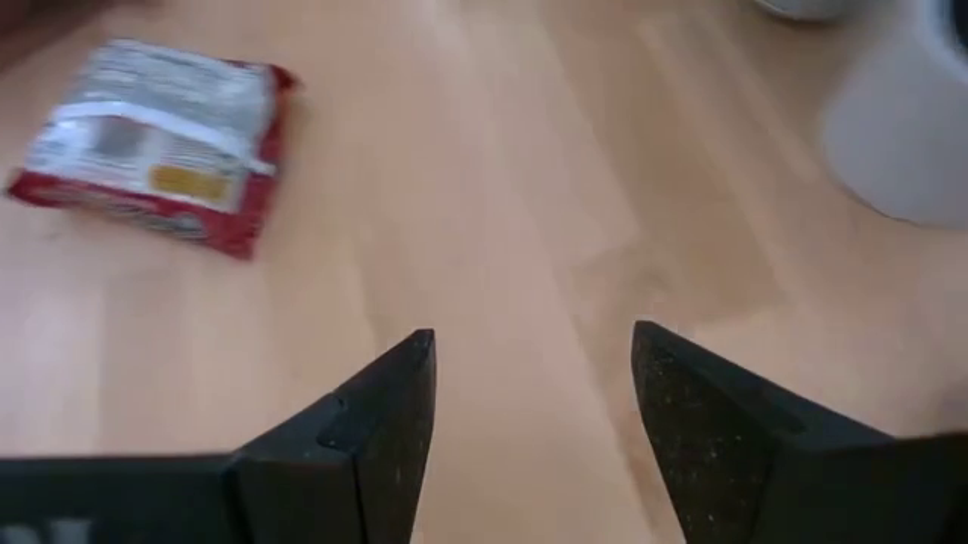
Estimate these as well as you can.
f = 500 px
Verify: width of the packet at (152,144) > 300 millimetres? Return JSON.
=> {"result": false}
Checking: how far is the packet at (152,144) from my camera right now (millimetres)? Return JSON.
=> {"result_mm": 252}
